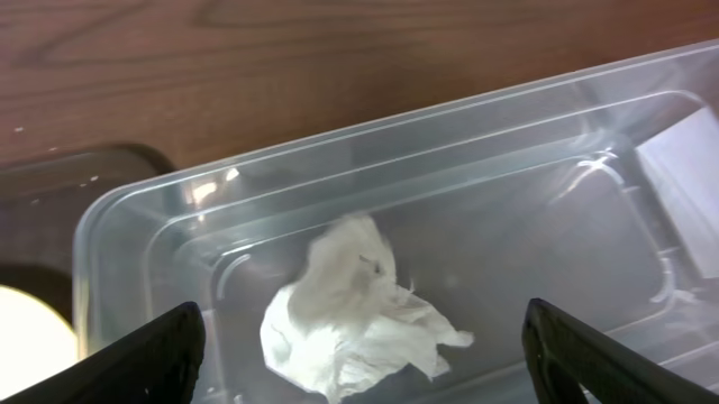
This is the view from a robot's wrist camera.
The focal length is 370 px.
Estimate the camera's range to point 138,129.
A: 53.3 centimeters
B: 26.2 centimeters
B
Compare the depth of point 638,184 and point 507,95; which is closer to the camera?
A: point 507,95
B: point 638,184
A
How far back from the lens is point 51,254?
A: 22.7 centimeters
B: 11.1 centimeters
A
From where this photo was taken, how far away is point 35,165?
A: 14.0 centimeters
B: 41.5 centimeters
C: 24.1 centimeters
C
